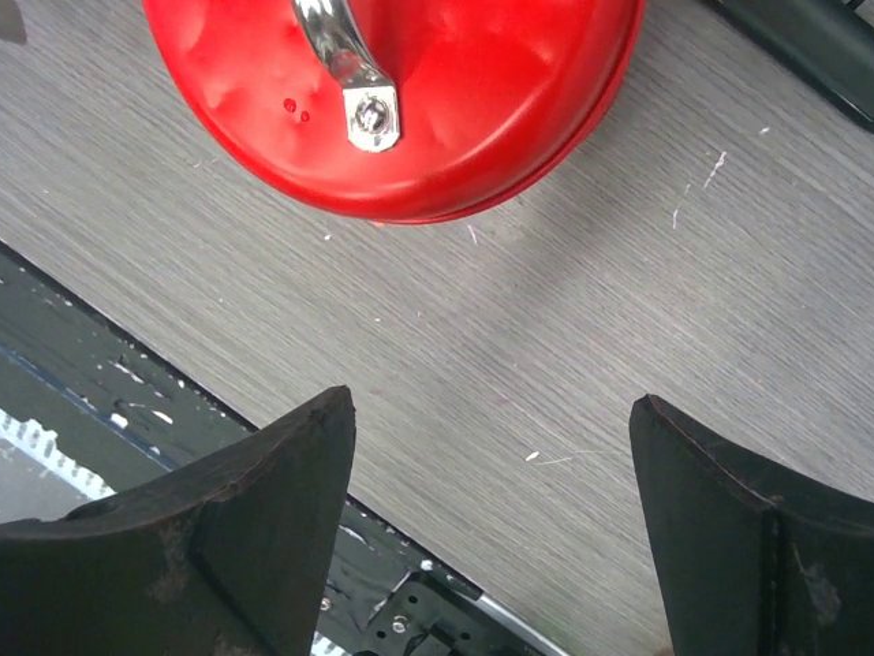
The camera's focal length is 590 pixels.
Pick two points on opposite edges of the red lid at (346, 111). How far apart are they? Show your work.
True size ≈ 9.0 cm
Opposite edges: (194, 111), (604, 111)
Size in pixels = 604 - 194 = 410 px
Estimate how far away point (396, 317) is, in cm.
31.2
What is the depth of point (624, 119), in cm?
25.9
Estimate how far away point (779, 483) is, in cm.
8.7
